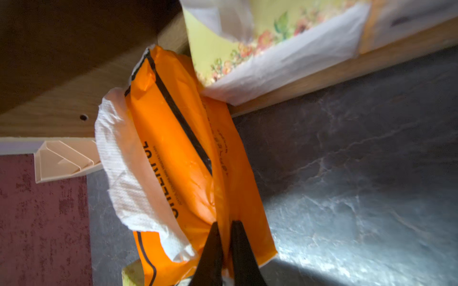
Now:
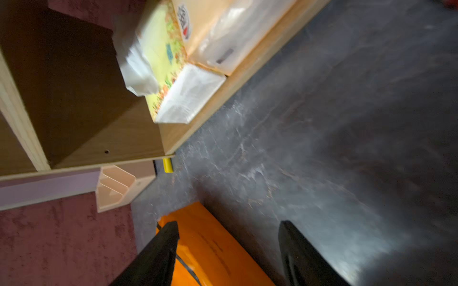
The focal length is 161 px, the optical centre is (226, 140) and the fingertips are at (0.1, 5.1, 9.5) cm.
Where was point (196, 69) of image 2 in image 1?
[360, 21]
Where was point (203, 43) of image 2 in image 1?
out of view
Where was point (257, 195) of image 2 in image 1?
[333, 233]
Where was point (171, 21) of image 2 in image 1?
out of view
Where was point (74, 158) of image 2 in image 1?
[18, 119]
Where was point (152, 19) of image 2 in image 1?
out of view
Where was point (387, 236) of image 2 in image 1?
out of view
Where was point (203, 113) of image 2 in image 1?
[267, 98]
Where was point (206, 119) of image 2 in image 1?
[263, 107]
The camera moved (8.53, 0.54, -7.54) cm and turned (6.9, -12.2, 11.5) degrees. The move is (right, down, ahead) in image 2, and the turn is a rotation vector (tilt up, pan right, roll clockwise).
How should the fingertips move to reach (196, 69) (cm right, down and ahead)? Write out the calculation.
Same point in image 1: (360, 21)
Lens distortion: small
Corrected for the turn = (360, 21) rotated by (-6.9, 12.2, -11.5) degrees = (382, -1)
Disparity in x = 382 - 196 = 186 px
Pixels from centre = 382 - 226 = 156 px
Depth = (focal length * move right - pixels from centre * move ahead) / disparity = (161 * 8.53 - 156 * (-7.54)) / 186 = (1373.33 - (-1176.24)) / 186 = 2549.57 / 186 = 13.7 cm
Right of the camera ~ -2.5 cm
Down from the camera ~ -5.6 cm
Offset = (right, down, depth) - fingertips = (-2.5, -5.6, 13.7) - (0.1, 5.1, 9.5) = (-2.6, -10.7, 4.2) cm
Between the fingers? no
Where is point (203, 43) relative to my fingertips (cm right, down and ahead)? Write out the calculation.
Same point in image 1: out of view, so can't triangulate
Estimated depth ~ 11.3 cm
Right of the camera ~ -1.6 cm
Down from the camera ~ -6.3 cm
Offset = (right, down, depth) - fingertips = (-1.6, -6.3, 11.3) - (0.1, 5.1, 9.5) = (-1.7, -11.4, 1.8) cm
Between the fingers? no
